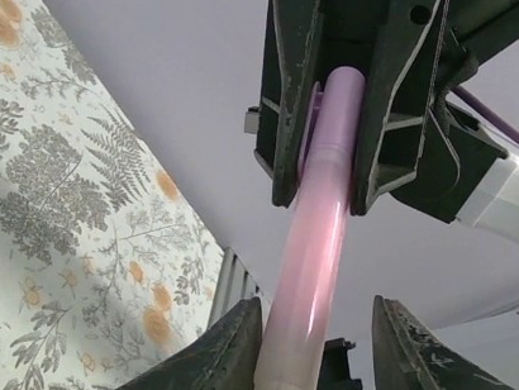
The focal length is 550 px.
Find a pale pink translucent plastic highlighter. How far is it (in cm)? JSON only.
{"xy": [295, 328], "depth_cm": 13.0}
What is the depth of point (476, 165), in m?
0.334
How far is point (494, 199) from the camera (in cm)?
35.2
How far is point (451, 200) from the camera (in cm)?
34.4
